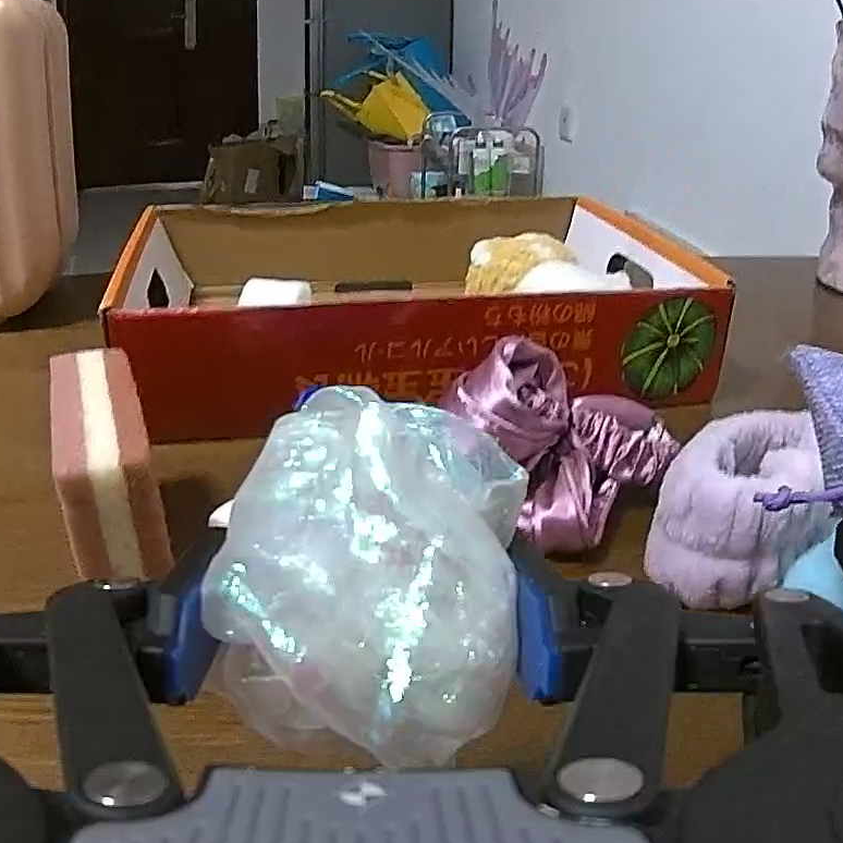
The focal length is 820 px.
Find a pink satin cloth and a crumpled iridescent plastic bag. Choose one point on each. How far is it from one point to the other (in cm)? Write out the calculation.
Pink satin cloth: pixel (546, 436), depth ≈ 32.0 cm
Crumpled iridescent plastic bag: pixel (371, 566), depth ≈ 11.3 cm
Offset across the image ≈ 7.1 cm
Depth offset = 32.0 - 11.3 = 20.7 cm
Straight-line distance = √(offset across the image² + depth offset²) = √(7.1² + 20.7²) = 21.9 cm
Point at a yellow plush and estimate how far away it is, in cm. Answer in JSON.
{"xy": [518, 261], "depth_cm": 50.0}
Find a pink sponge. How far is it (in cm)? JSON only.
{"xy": [105, 463], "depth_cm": 24.2}
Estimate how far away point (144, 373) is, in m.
0.374
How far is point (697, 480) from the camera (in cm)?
26.6
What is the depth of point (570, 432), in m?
0.337
